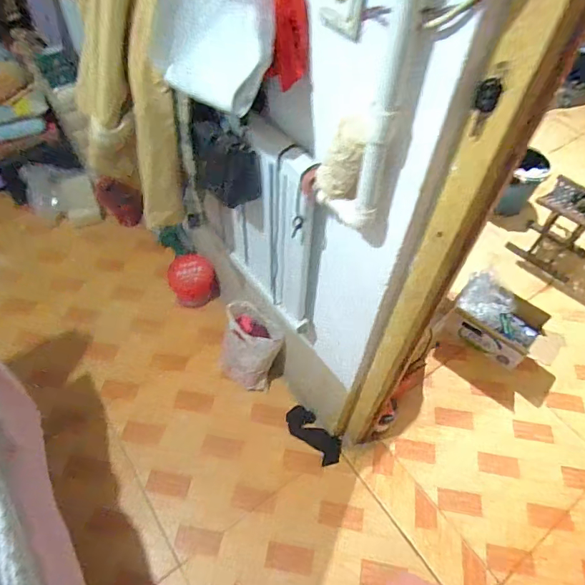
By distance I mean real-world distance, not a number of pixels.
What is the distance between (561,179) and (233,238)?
70.24 inches

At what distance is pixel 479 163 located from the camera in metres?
0.616

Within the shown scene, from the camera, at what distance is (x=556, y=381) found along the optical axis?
188.0 cm

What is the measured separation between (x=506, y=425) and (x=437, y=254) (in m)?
1.243

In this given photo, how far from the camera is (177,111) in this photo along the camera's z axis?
0.916 m

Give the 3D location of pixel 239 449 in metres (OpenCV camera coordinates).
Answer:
(-0.193, 0.578, 1.601)

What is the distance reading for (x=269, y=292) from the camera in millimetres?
1263

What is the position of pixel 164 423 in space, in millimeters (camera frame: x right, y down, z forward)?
(-474, 485, 1607)

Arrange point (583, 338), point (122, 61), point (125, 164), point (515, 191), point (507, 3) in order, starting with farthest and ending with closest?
point (515, 191) → point (583, 338) → point (125, 164) → point (122, 61) → point (507, 3)

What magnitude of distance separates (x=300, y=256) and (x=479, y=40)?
579mm

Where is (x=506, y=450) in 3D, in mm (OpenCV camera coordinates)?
(815, 600, 1654)

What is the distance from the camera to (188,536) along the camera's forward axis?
1.437m

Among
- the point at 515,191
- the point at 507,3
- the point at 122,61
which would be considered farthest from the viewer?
the point at 515,191

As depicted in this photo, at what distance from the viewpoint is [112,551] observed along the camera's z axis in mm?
1379

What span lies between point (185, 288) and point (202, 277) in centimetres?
8.8

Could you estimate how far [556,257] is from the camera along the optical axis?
88.50 inches

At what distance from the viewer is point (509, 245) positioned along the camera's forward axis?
7.746 feet

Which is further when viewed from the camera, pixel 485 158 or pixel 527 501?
pixel 527 501

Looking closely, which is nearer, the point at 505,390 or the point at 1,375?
the point at 1,375

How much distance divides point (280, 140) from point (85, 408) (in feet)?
4.554

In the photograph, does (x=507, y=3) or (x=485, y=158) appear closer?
(x=507, y=3)

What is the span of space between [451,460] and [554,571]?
16.93 inches

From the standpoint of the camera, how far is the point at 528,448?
1.670m
